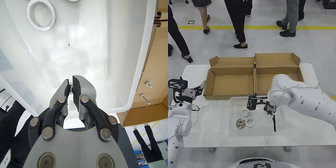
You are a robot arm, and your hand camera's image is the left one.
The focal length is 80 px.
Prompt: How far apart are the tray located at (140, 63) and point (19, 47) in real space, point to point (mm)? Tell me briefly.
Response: Approximately 224 millimeters.

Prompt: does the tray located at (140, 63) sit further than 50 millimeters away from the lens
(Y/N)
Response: Y

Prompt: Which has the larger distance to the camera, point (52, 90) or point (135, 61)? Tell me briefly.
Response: Farther: point (52, 90)

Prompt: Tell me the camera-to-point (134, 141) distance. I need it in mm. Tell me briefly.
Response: About 3748 millimeters.

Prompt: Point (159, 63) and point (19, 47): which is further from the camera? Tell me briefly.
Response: Point (159, 63) is more distant.

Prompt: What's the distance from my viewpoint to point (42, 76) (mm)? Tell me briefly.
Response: Around 209 millimeters.

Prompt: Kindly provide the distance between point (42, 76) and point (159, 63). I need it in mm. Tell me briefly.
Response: About 332 millimeters, straight-line.

